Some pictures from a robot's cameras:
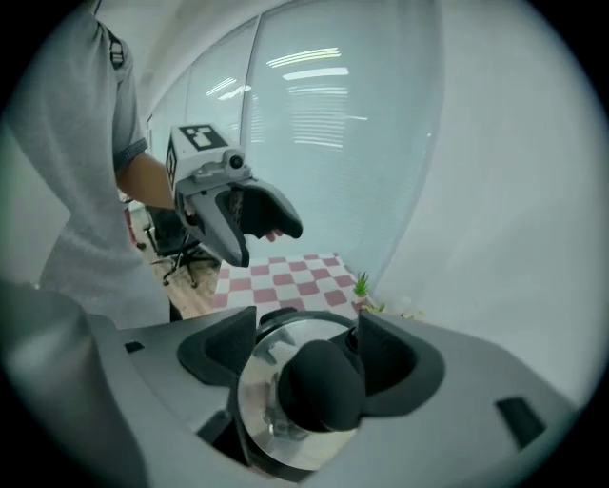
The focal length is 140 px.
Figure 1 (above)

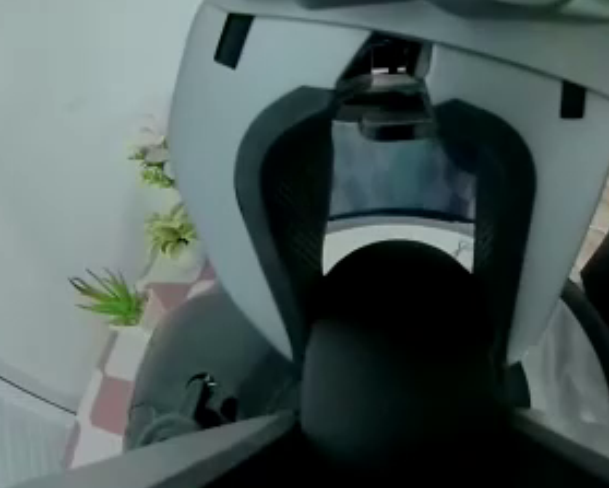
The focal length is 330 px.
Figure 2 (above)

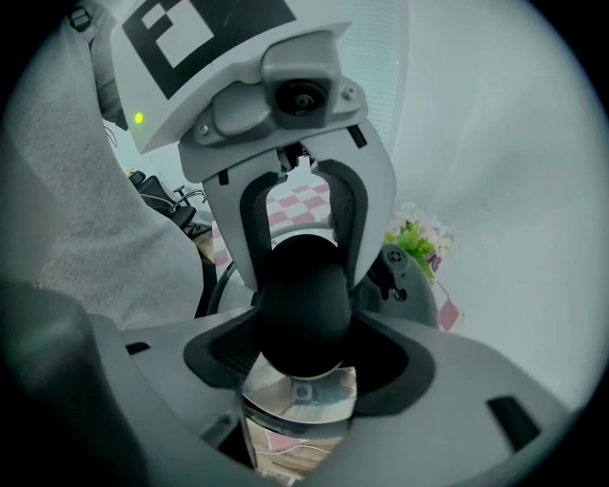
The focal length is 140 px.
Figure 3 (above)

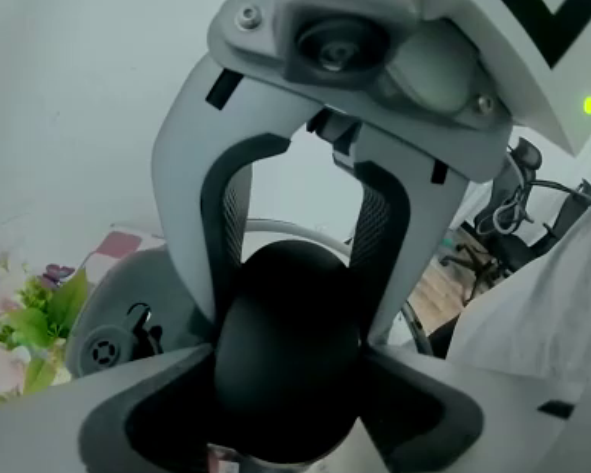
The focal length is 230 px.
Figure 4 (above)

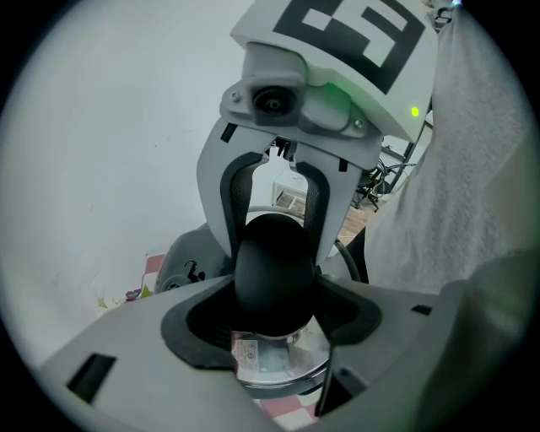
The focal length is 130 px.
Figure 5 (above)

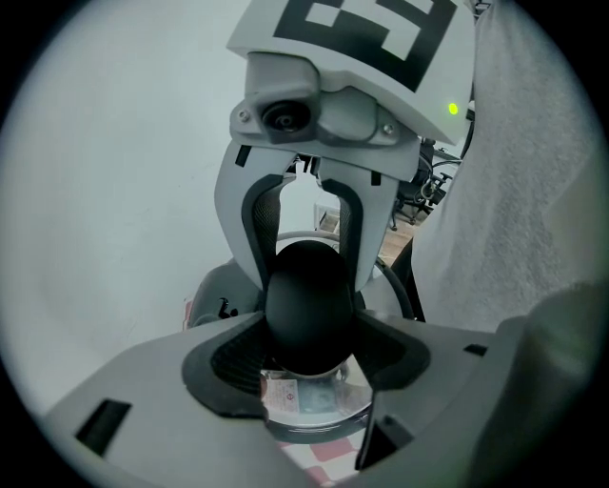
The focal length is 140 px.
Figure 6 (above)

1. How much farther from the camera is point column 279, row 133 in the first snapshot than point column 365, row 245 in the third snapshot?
59.0 cm
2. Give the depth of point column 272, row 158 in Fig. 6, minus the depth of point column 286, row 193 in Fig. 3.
-57.1 cm
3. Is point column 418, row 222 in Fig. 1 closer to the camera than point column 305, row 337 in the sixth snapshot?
nope
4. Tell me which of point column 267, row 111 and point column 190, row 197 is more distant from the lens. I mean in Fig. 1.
point column 267, row 111
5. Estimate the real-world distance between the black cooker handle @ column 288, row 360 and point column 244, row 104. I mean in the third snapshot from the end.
9.5 cm
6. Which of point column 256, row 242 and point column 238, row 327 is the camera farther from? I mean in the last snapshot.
point column 256, row 242
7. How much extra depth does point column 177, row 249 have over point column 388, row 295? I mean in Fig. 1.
35.9 cm
